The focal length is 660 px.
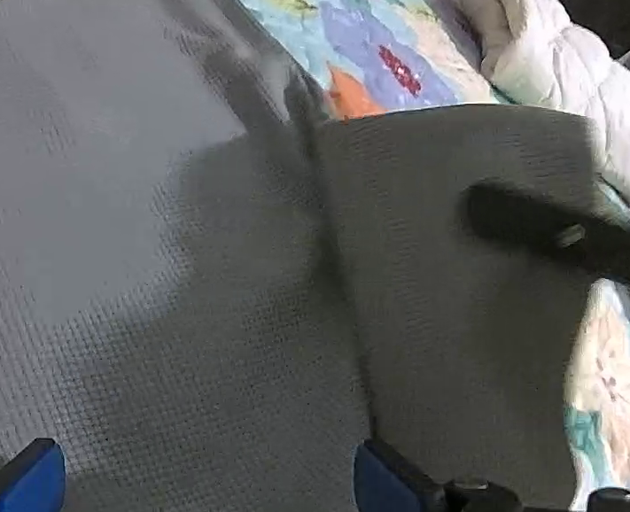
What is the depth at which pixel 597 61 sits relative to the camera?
840mm

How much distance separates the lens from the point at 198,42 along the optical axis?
0.319 metres

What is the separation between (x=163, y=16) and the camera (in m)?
0.315

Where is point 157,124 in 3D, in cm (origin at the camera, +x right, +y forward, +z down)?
(-6.2, 26.0, -5.4)

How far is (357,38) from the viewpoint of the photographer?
507 millimetres

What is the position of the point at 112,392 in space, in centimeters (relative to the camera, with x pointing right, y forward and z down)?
(-5.5, 17.3, 3.7)

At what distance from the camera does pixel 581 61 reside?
80.3cm

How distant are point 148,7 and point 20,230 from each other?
171mm

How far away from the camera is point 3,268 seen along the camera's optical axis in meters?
0.175

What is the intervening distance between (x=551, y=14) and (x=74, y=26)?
71.0 cm

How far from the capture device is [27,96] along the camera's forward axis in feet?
0.732

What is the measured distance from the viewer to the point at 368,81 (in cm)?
46.5

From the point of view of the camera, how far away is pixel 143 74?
0.904 feet

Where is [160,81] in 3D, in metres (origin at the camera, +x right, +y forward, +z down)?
(-0.066, 0.280, -0.078)
